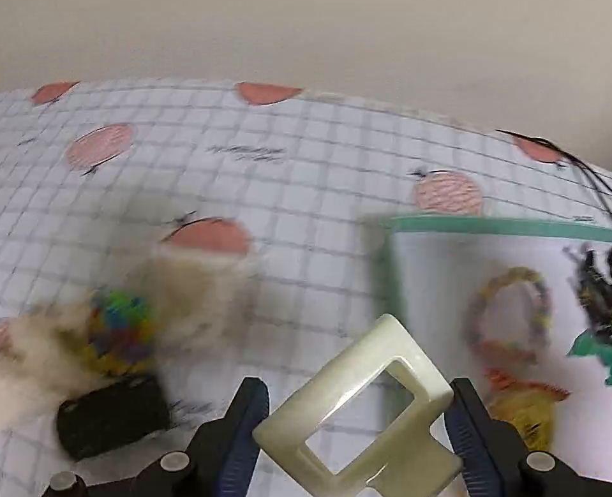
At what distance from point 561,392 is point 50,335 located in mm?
294

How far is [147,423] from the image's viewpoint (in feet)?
0.573

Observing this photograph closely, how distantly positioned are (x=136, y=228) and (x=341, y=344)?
0.173m

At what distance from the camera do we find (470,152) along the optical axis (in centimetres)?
34.6

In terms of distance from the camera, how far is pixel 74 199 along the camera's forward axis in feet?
0.965

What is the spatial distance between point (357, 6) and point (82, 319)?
14.83 inches

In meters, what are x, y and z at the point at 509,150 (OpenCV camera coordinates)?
(0.204, -0.105, 0.353)

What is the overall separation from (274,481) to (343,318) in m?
0.108

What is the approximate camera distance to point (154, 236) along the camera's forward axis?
273mm

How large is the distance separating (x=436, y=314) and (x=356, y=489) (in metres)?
0.164

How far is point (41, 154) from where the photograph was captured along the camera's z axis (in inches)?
13.04

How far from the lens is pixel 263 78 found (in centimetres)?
42.7

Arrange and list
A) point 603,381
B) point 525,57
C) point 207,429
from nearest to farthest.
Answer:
point 207,429, point 603,381, point 525,57

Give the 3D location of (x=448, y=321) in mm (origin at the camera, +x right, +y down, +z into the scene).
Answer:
(91, 46, 237)

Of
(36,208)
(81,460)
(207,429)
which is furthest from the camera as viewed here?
(36,208)

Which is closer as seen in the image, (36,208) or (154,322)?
(154,322)

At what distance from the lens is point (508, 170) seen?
0.336 metres

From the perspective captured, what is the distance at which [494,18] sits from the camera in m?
0.325

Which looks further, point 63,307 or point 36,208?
point 36,208

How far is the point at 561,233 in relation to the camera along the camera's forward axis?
0.868 feet

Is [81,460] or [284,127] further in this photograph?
[284,127]

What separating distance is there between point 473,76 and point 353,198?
0.232m

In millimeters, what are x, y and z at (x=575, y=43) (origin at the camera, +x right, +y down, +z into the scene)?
(285, -238, 312)
